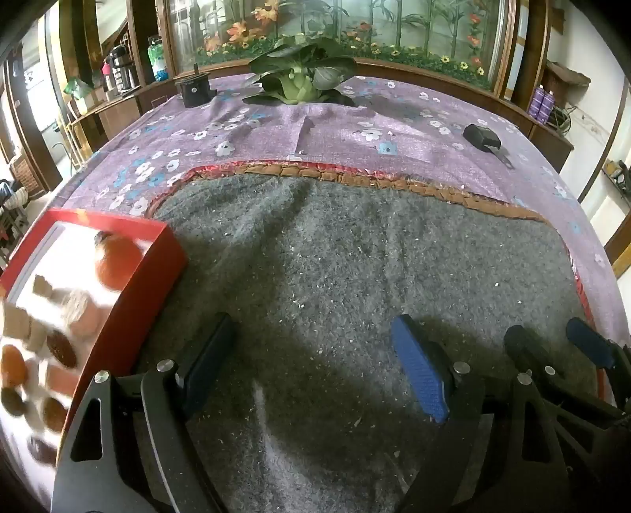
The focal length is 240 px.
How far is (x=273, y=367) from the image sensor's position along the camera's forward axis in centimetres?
10.2

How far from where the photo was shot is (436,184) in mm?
181

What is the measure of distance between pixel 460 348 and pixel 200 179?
22.3 cm

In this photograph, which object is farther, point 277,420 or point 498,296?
point 498,296

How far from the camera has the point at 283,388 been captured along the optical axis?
0.096m

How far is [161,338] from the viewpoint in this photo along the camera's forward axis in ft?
0.343

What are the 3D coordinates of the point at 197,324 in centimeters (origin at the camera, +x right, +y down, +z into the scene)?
(-5.8, 3.4, 11.0)

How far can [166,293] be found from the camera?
0.385ft

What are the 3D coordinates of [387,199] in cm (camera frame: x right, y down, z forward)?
(5.5, -4.3, 16.9)

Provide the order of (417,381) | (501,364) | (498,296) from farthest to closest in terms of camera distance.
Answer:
(498,296) → (501,364) → (417,381)

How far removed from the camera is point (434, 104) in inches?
14.73

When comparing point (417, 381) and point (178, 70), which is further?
point (178, 70)

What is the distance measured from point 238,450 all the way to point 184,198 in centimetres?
17.5

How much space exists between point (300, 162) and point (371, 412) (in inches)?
7.14

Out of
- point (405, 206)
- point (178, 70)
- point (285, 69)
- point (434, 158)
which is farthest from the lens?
point (178, 70)

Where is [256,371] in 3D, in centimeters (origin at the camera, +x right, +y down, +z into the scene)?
(-2.5, 5.2, 10.0)

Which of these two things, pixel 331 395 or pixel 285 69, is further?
pixel 285 69

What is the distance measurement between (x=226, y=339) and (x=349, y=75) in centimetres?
32.2

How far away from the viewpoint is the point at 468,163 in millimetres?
196

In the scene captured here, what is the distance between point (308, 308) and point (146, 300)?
0.085 meters

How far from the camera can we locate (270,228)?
0.151 m

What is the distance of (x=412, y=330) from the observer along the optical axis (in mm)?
95

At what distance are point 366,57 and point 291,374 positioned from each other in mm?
1296
